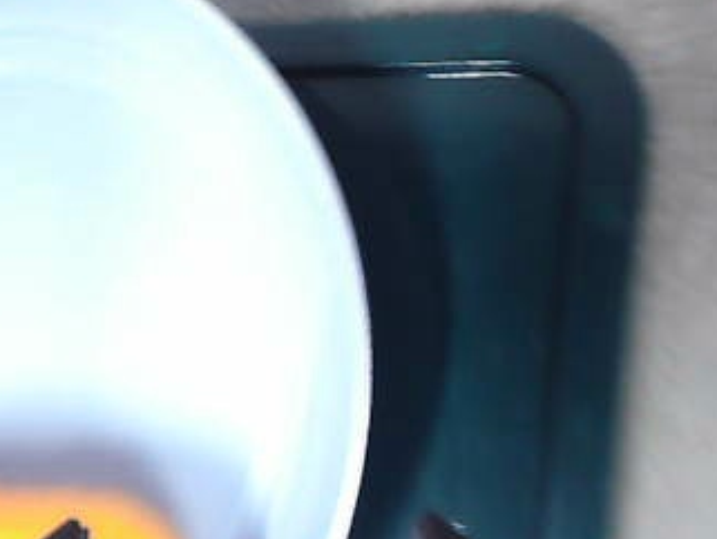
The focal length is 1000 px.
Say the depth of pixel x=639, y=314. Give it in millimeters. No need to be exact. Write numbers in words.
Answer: two hundred one millimetres
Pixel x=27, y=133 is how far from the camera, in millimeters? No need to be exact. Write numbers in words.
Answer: two hundred thirty-two millimetres
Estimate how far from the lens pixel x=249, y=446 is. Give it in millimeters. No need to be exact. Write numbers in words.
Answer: two hundred fourteen millimetres
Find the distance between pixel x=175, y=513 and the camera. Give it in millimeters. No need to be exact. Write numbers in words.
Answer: two hundred eighteen millimetres
